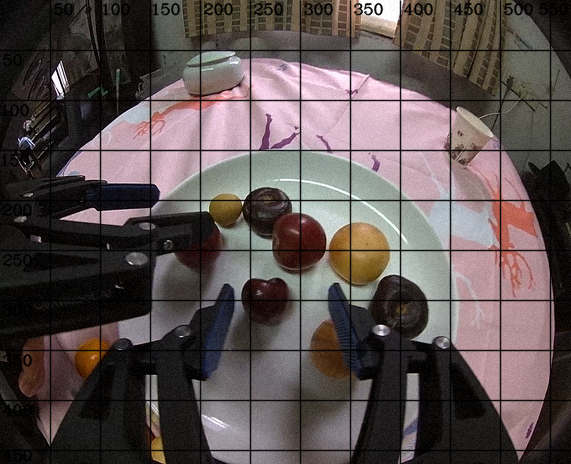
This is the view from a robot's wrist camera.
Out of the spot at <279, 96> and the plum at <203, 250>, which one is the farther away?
spot at <279, 96>

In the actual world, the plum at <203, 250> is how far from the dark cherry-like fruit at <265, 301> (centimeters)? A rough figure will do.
5

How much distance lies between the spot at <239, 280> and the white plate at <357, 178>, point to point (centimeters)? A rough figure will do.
14

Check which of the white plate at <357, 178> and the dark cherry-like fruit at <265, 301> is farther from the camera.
white plate

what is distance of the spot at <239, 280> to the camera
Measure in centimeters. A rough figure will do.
16

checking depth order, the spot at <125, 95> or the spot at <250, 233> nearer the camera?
spot at <250, 233>

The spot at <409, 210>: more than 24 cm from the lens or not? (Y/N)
N

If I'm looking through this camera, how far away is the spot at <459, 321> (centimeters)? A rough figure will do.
14

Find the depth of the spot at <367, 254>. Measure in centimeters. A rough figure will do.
14

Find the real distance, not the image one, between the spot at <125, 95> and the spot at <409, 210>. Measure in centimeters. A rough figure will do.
178

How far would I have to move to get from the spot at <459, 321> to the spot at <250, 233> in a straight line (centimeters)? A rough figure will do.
21

